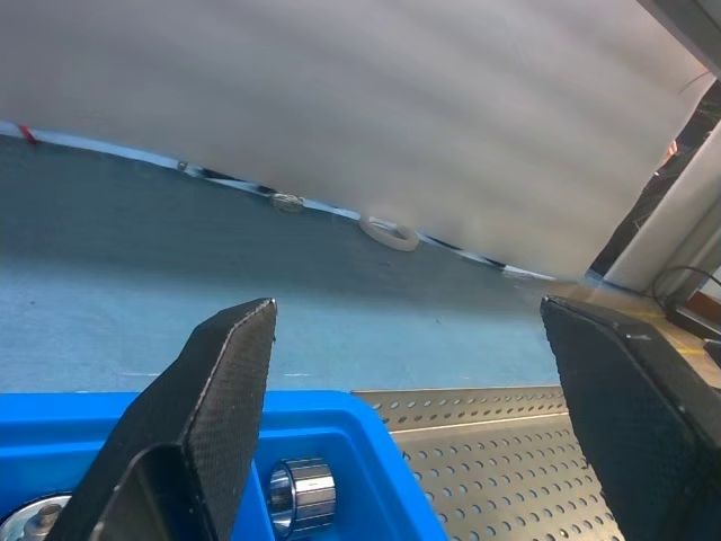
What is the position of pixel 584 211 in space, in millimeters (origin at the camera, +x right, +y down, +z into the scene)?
(414, -117, 809)

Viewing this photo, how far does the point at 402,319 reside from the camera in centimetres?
47.7

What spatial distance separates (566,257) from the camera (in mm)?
862

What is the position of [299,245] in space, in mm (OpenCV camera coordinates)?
(-74, -35, 532)

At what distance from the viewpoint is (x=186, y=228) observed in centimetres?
45.7

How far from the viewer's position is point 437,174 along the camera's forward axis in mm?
672

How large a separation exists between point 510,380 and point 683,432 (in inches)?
16.65

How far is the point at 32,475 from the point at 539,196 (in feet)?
2.492

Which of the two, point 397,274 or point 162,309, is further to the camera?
point 397,274

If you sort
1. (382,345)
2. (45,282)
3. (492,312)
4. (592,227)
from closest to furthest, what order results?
(45,282) < (382,345) < (492,312) < (592,227)

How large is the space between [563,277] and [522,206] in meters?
0.230

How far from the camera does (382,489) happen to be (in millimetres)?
205

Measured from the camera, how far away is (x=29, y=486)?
0.169 meters

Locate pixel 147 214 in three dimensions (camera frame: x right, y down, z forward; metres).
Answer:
(-0.219, -0.061, 0.449)

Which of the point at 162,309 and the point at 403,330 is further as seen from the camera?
the point at 403,330

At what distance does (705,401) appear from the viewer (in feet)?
0.207

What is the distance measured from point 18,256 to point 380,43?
441mm

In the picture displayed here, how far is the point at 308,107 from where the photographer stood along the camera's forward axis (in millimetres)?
556

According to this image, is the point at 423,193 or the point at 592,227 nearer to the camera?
the point at 423,193

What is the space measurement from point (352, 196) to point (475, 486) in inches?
17.64

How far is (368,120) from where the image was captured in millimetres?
590

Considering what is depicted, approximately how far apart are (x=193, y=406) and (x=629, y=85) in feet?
2.725

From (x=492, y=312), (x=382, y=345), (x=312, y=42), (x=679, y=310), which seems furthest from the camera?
(x=679, y=310)
